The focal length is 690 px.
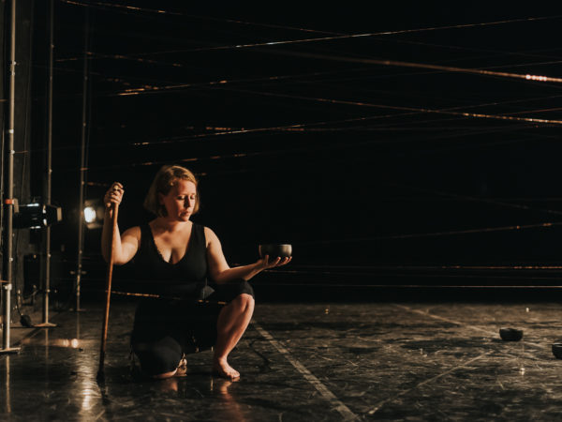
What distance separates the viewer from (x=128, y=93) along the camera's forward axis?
8617mm

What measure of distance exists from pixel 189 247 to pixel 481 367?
1824 mm

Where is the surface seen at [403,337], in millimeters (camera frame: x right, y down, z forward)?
(934, 963, 5285)

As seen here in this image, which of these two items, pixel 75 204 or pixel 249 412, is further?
pixel 75 204

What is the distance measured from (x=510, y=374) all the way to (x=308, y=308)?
4.06 meters

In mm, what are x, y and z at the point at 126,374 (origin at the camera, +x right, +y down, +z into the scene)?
(-838, 889, 3762)

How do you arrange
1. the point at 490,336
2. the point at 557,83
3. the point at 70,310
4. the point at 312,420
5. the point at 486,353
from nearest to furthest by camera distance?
1. the point at 312,420
2. the point at 486,353
3. the point at 490,336
4. the point at 70,310
5. the point at 557,83

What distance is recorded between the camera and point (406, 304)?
8.27m

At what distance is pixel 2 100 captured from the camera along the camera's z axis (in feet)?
19.1

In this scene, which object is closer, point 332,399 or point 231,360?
point 332,399

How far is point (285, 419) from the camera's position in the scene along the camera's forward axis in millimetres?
2814

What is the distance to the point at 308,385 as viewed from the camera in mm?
3482

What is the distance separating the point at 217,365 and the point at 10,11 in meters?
2.76

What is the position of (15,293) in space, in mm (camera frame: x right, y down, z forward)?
(-2455, 767, 6395)

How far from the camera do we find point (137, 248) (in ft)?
12.1

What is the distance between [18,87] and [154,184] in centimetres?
345

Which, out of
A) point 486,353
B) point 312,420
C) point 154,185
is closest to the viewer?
point 312,420

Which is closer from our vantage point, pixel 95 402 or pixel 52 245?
pixel 95 402

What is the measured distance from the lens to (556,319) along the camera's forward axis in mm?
6590

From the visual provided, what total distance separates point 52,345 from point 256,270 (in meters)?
2.11

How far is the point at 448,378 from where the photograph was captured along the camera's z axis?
3.67 metres

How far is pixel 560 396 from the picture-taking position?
3252 millimetres

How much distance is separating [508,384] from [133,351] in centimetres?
194
